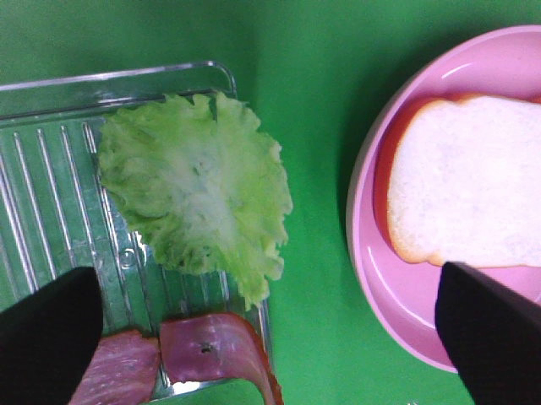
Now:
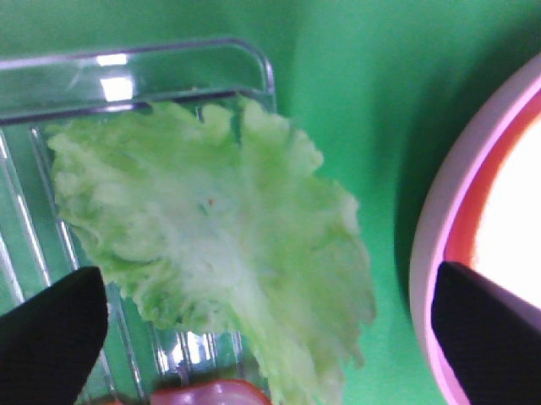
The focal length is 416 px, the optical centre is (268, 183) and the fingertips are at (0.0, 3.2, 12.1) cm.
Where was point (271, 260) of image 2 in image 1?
[238, 195]
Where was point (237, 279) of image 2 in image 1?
[220, 220]
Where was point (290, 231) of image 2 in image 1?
[247, 171]
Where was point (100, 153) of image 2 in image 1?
[132, 132]
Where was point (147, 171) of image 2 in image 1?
[161, 144]
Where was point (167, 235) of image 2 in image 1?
[173, 195]
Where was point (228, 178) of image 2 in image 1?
[210, 144]
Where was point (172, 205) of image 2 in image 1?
[176, 170]
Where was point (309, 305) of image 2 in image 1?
[259, 216]
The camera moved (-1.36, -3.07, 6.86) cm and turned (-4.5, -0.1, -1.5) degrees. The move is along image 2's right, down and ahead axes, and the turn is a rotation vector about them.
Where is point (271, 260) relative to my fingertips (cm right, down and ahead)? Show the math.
Match in image 1: (238, 195)
Lens distortion: small
Corrected for the turn = (238, 195) rotated by (4.5, 0.1, 1.5) degrees = (239, 162)
Parallax in y = 162 - 260 = -98 px
Pixels from centre = 162 - 183 = -21 px
Depth = (focal length * move down - pixels from centre * move ahead) / parallax = (416 * (-3.07) - (-21) * 6.86) / (-98) = (-1277.12 - (-144.06)) / (-98) = -1133.06 / (-98) = 11.6 cm
Right of the camera = (x - centre x) * depth / focal length = (271 - 268) * 11.6 / 416 = 0.1 cm
Down from the camera = (y - centre y) * depth / focal length = (260 - 183) * 11.6 / 416 = 2.1 cm
From the fingertips = (right, down, depth) - fingertips = (0.1, 2.1, 11.6) - (0.0, 3.2, 12.1) = (0.1, -1.1, -0.5) cm
Between the fingers? maybe
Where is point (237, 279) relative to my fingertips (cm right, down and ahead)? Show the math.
Match in image 1: (220, 220)
Lens distortion: small
Corrected for the turn = (220, 220) rotated by (4.5, 0.1, 1.5) degrees = (220, 186)
Parallax in y = 186 - 279 = -93 px
Pixels from centre = 186 - 183 = 3 px
Depth = (focal length * move down - pixels from centre * move ahead) / parallax = (416 * (-3.07) - 3 * 6.86) / (-93) = (-1277.12 - 20.58) / (-93) = -1297.7 / (-93) = 14.0 cm
Right of the camera = (x - centre x) * depth / focal length = (237 - 268) * 14.0 / 416 = -1.0 cm
Down from the camera = (y - centre y) * depth / focal length = (279 - 183) * 14.0 / 416 = 3.2 cm
From the fingertips = (right, down, depth) - fingertips = (-1.0, 3.2, 14.0) - (0.0, 3.2, 12.1) = (-1.0, 0.0, 1.9) cm
Between the fingers? no
